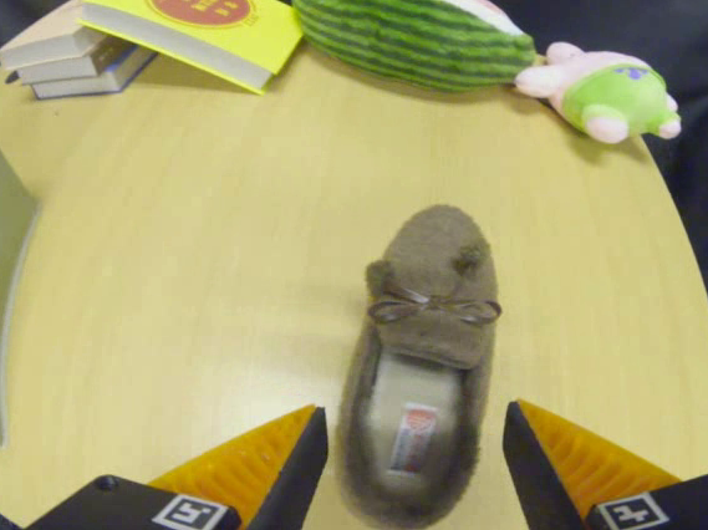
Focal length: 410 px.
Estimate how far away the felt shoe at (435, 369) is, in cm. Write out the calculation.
Real span ~ 7.5 cm
Edges: (356, 357), (487, 378)
Span in pixels = sqrt((487 - 356)**2 + (378 - 357)**2) = 133 px
Distance = focal length * real span / span in pixels = 410 * 7.5 / 133 = 23.1 cm
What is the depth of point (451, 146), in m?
0.413
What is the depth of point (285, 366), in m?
0.260
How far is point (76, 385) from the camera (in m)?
0.211
